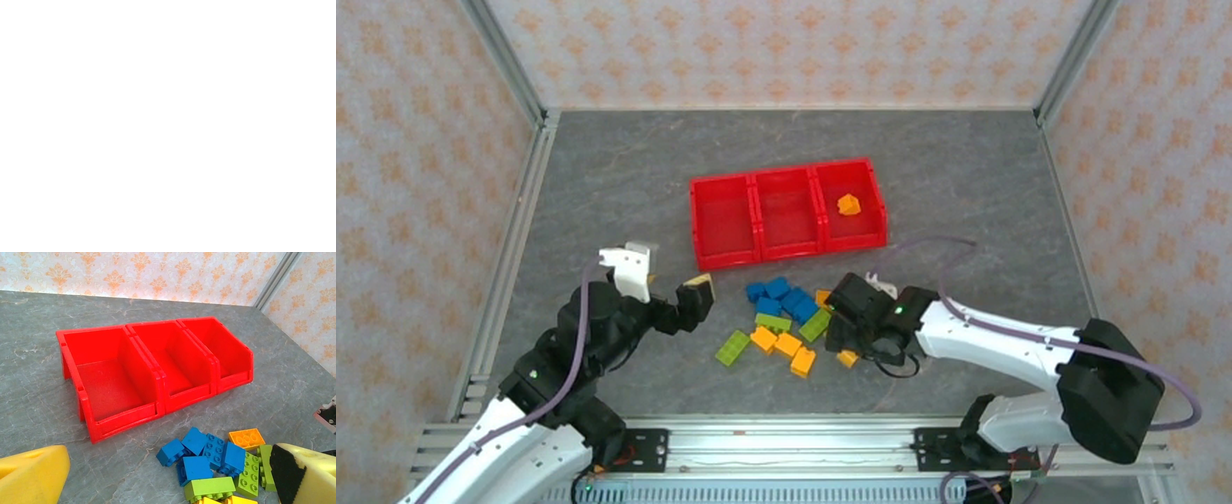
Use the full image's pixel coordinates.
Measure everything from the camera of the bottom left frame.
### For alignment with the blue bricks seen at [205, 451], would you move the gripper left or right?
right

### how far away is the blue bricks seen at [205, 451] from the camera in this shot
Use cm.
32.5

